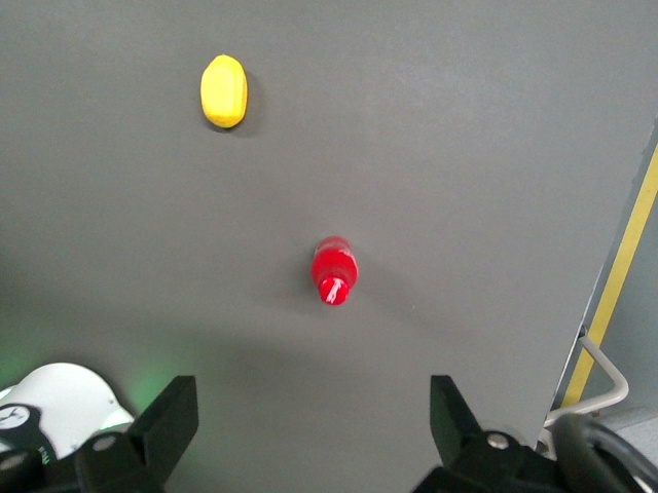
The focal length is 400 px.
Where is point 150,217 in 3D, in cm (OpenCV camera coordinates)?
(-24.2, -3.9, 52.1)

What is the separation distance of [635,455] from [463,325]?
457mm

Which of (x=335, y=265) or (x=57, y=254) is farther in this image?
(x=57, y=254)

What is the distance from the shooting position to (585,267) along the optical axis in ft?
1.781

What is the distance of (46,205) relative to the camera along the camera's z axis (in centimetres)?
51.7

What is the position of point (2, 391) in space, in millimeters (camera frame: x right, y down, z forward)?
(-466, 205, 553)

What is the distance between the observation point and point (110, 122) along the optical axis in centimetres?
50.2

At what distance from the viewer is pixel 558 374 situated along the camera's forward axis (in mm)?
567

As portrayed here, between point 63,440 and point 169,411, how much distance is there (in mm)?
492

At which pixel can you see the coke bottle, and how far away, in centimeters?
(334, 269), 37.2 centimeters

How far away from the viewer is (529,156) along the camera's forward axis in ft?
1.698

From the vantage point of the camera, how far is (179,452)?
0.408 ft

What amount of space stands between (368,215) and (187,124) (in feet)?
0.853

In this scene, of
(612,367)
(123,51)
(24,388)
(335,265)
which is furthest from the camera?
(612,367)

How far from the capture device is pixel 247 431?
0.572 meters

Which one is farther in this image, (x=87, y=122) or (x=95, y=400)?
(x=95, y=400)

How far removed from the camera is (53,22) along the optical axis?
0.482 m

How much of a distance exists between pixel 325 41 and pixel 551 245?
1.319ft
